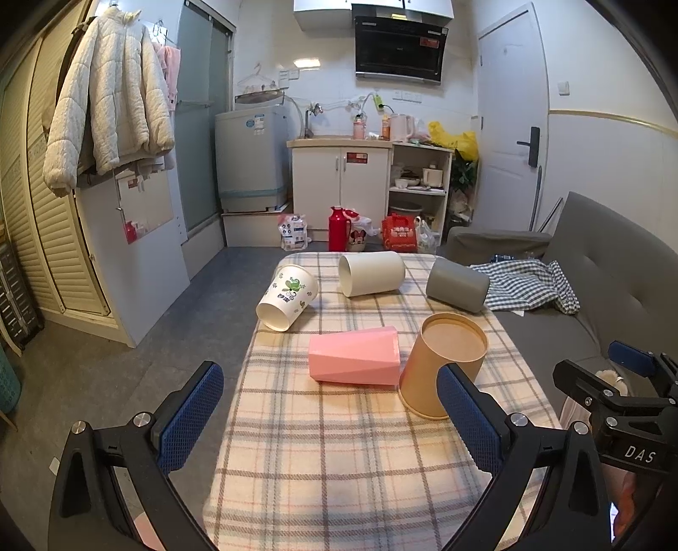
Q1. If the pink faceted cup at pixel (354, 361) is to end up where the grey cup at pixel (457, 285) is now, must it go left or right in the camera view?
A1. right

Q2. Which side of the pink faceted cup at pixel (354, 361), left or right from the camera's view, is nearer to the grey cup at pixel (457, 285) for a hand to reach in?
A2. right

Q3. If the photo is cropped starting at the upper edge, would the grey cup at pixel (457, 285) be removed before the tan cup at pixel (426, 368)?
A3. yes

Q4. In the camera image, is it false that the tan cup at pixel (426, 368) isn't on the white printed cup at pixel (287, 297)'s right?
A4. yes

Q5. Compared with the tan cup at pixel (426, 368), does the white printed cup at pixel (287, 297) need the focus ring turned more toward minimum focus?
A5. no

